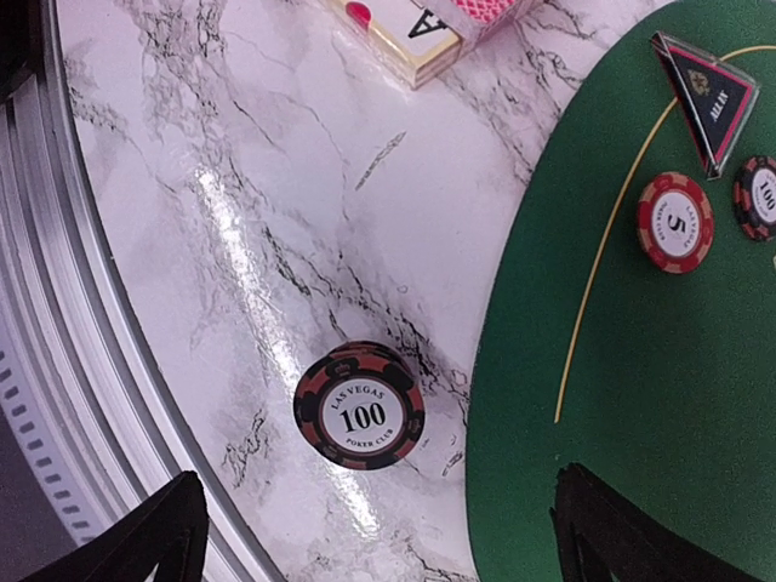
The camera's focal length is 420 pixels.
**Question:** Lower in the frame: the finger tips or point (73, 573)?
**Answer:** point (73, 573)

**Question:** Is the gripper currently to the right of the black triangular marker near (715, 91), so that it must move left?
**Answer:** no

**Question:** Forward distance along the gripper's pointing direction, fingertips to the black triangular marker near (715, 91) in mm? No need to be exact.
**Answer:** 97 millimetres

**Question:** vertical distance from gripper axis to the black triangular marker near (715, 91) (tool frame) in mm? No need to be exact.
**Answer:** up: 110 millimetres

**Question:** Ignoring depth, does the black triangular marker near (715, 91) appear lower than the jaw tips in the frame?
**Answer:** no

